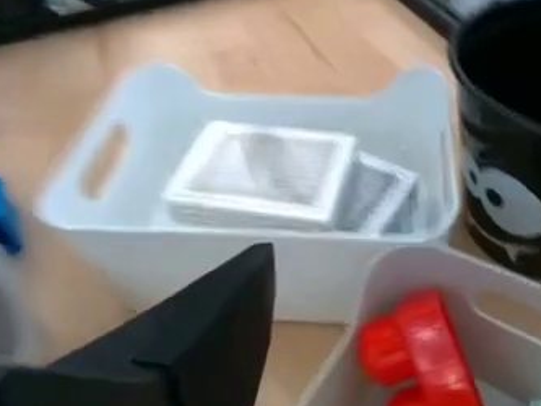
- further back: the spot at pixel (260, 210) or the spot at pixel (236, 83): the spot at pixel (236, 83)
- measured depth of the spot at pixel (324, 200): 262 mm
- camera-to-spot at pixel (69, 259) distance: 348 mm
- distance between the spot at pixel (104, 56) and the spot at pixel (400, 310): 413 mm
- viewer distance to the spot at pixel (226, 252): 244 mm
- d_depth(the spot at pixel (104, 56), the spot at pixel (400, 310)): 310 mm
